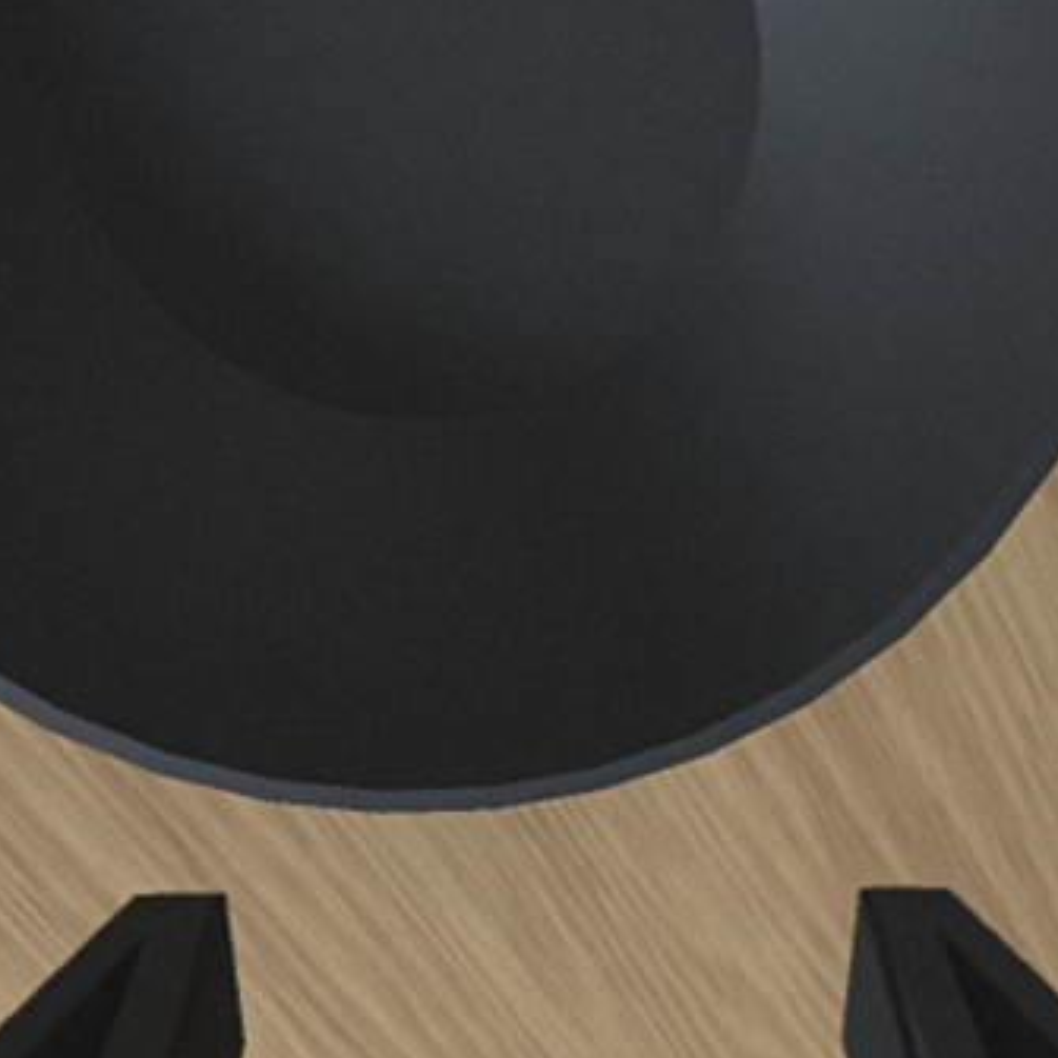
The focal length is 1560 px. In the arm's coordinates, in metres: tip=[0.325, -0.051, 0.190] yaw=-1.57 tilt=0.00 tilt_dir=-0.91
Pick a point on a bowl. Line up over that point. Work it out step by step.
Bowl: pixel (380, 254)
Spot straight below the gripper: (538, 322)
Gap right in the image ≈ -0.017 m
Gap up in the image ≈ 0.008 m
Image right, in the arm's axes = (cos(yaw), sin(yaw)) = (cos(-1.57), sin(-1.57)) = (0.001, -1.000)
Image up, in the arm's axes = (-sin(yaw), cos(yaw)) = (1.000, 0.001)
Move = gap right × image right + gap up × image up = -0.017 × (0.001, -1.000) + 0.008 × (1.000, 0.001) = (0.008, 0.017) m
Target = tip + move = (0.325, -0.051) + (0.008, 0.017) = (0.333, -0.034) m
Length of the move = √(0.008² + 0.017²) = 0.019 m
Lined up already (within 0.02 m)? 0.019 < 0.02, so yes
